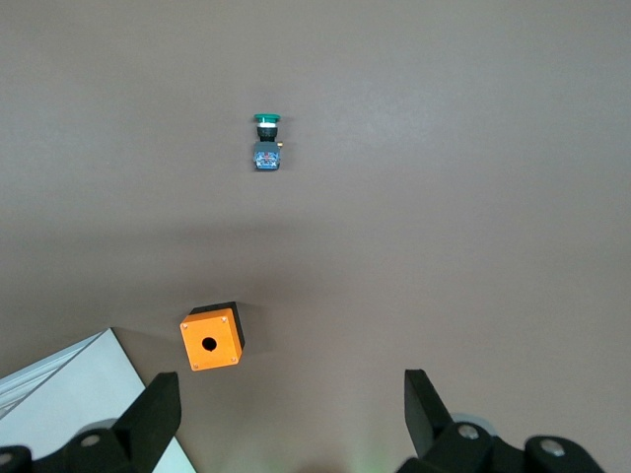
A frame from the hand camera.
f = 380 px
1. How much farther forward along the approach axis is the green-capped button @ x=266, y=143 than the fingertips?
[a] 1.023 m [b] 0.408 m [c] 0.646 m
b
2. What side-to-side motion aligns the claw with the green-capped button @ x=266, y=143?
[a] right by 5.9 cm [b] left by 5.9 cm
b
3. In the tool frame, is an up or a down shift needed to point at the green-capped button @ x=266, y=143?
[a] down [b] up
b
